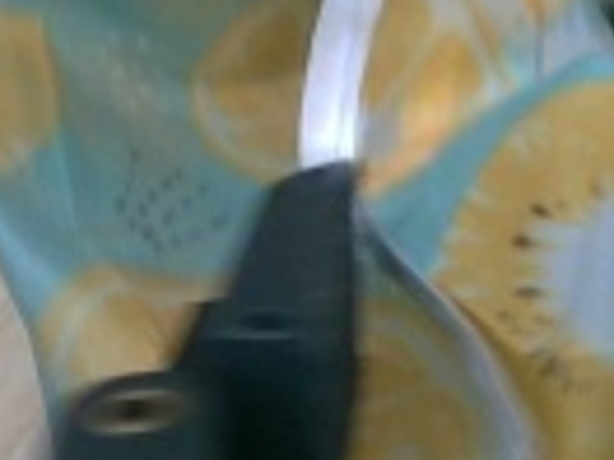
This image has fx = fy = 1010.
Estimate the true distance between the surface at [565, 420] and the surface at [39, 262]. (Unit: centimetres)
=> About 5.5 cm.
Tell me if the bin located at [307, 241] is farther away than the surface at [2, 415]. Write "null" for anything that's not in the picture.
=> null
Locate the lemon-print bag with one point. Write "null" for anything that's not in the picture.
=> [206, 48]
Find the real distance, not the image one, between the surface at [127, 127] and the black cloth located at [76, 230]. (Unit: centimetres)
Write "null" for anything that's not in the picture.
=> null
